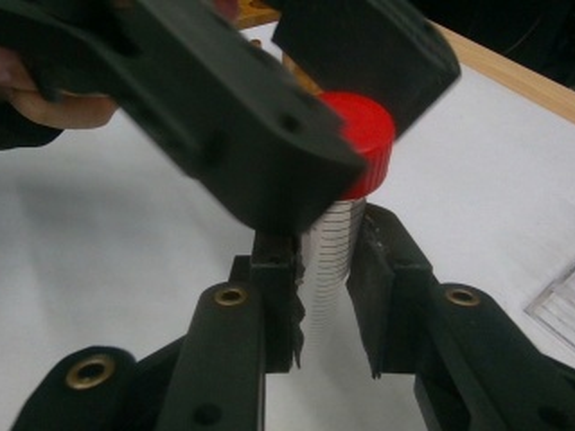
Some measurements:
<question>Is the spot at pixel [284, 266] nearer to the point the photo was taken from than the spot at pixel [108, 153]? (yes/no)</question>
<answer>yes</answer>
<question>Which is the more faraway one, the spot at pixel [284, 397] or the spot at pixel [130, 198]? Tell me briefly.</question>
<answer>Farther: the spot at pixel [130, 198]</answer>
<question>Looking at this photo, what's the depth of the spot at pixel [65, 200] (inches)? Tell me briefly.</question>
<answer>11.3 inches, roughly.</answer>
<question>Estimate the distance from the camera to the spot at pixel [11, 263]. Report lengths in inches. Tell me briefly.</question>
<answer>Depth: 9.8 inches.</answer>
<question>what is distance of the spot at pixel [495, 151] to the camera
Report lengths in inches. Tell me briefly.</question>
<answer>Depth: 13.2 inches.</answer>
